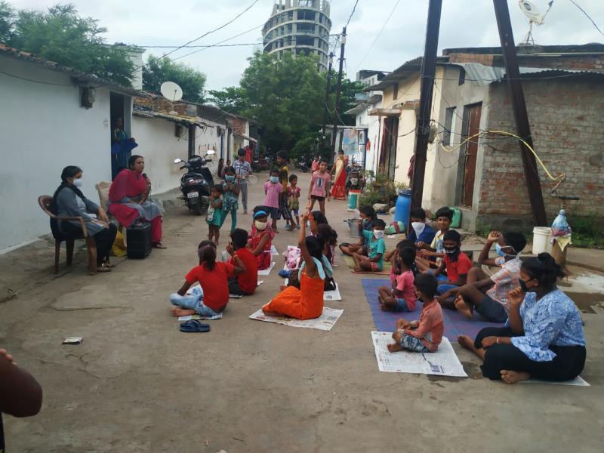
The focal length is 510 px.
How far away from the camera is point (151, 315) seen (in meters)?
5.37

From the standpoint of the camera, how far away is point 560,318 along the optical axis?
12.2ft

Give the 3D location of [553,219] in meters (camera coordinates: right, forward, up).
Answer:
(4.77, 9.63, 0.14)

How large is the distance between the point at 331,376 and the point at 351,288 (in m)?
2.78

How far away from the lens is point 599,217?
9633 mm

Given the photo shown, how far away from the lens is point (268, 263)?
759 centimetres

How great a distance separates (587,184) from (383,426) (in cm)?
817

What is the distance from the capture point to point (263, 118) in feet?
125

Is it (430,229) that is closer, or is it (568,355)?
(568,355)

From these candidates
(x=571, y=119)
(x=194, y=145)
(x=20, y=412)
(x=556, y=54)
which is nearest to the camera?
(x=20, y=412)

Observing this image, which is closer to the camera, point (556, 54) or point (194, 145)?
point (556, 54)

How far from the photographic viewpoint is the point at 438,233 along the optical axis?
695 centimetres

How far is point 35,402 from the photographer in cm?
185

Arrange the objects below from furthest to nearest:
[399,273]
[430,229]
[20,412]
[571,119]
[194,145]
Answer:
[194,145], [571,119], [430,229], [399,273], [20,412]

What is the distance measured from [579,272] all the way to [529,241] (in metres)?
1.85

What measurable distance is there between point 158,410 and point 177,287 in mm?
3155

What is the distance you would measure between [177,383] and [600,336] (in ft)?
13.6

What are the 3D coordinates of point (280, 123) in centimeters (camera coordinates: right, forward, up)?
(-159, 3766, 764)

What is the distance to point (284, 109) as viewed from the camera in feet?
121

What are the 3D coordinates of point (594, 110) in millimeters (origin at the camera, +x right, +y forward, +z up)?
(5379, 9344, 2131)

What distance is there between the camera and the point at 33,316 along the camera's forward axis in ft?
17.1

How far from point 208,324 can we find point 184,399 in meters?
1.52

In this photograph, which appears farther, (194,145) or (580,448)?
(194,145)
